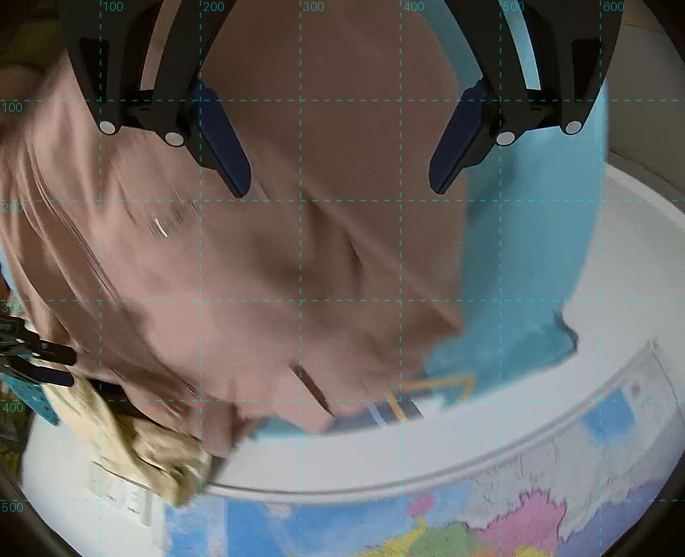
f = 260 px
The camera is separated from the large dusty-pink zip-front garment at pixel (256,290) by twenty-two centimetres.
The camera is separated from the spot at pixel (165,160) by fifteen centimetres.
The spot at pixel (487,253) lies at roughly twenty-four centimetres from the camera.
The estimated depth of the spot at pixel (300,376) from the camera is twenty-eight centimetres.
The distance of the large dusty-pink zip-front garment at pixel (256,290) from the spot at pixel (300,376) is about thirteen centimetres.
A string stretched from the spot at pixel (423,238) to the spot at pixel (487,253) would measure ten centimetres.
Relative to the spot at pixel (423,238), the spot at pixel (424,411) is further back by thirteen centimetres.
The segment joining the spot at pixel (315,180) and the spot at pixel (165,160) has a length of twelve centimetres.
